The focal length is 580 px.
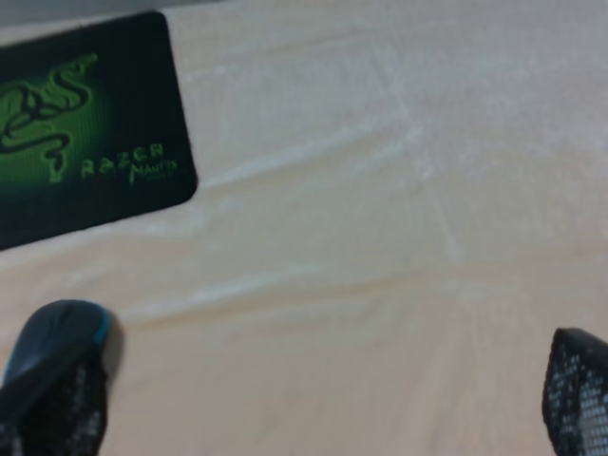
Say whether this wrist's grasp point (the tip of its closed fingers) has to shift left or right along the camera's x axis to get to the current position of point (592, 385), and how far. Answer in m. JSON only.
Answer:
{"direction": "right", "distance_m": 0.049}

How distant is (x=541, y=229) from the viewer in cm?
43.6

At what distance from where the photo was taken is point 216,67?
1.815ft

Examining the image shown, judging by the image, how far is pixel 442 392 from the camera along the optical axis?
1.258ft

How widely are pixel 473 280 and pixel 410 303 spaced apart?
0.160 feet

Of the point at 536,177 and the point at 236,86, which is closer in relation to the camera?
the point at 536,177

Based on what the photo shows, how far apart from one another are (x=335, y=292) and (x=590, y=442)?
1.054ft

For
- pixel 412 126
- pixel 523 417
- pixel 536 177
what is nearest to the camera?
pixel 523 417

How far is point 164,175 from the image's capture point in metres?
0.49

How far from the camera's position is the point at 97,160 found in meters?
0.51

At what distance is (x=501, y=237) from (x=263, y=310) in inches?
7.30

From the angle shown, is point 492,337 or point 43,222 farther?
point 43,222

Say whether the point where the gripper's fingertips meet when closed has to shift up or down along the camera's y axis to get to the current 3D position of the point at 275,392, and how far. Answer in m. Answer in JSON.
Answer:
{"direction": "down", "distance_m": 0.081}

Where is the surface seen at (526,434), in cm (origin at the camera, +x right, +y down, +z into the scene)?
(13.8, 12.9, 36.6)

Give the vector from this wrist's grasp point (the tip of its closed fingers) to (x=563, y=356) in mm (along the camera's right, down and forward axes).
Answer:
(48, -5, -6)

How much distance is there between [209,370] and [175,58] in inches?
12.36

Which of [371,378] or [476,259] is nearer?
[371,378]

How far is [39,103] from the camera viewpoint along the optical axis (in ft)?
1.80

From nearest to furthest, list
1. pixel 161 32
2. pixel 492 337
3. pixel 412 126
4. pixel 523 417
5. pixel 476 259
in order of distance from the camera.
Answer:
1. pixel 523 417
2. pixel 492 337
3. pixel 476 259
4. pixel 412 126
5. pixel 161 32

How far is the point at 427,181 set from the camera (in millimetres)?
466

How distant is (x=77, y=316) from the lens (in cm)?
40.8

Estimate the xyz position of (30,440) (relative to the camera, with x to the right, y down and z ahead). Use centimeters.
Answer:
(-4.7, 3.6, 10.0)

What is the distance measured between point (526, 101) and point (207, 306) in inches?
12.55

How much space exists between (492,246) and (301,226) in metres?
0.14

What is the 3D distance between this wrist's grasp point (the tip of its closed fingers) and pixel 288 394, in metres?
0.28

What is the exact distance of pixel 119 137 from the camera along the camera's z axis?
0.52 meters

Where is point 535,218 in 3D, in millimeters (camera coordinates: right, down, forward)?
(174, -8, 441)
